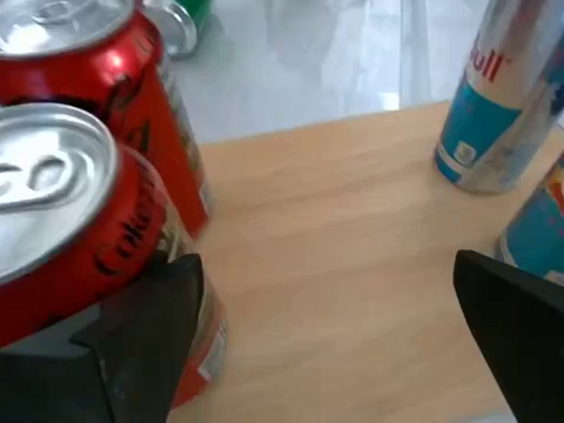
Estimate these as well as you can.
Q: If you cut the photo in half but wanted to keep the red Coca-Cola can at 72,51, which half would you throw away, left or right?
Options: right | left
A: right
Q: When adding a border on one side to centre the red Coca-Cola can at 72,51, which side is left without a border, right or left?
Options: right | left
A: right
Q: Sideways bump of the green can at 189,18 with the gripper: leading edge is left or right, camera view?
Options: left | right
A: left
